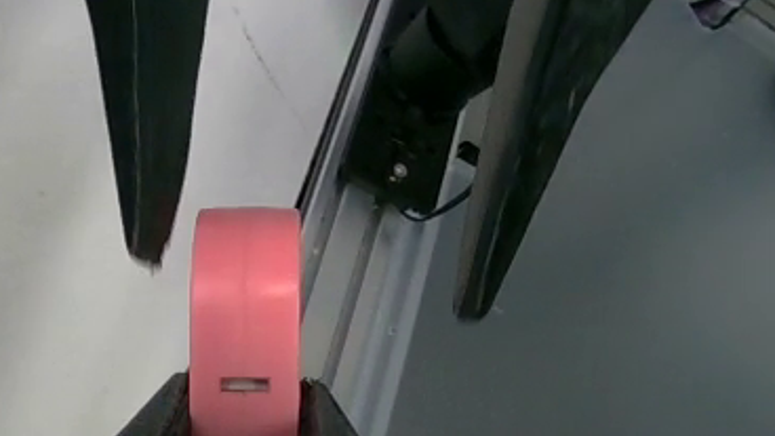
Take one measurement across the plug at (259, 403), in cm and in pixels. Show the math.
True size ≈ 1.6 cm
Edges: (190, 403), (300, 403)
Apparent size = 300 − 190 = 110 px
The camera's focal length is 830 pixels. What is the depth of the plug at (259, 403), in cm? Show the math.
Depth = focal length × true size / apparent size = 830 × 1.6 / 110 = 12.1 cm
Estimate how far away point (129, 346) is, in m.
0.45
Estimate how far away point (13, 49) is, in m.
0.48
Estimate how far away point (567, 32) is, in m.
0.11
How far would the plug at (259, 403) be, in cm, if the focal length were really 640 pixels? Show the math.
Depth = focal length × true size / apparent size = 640 × 1.6 / 110 = 9.3 cm
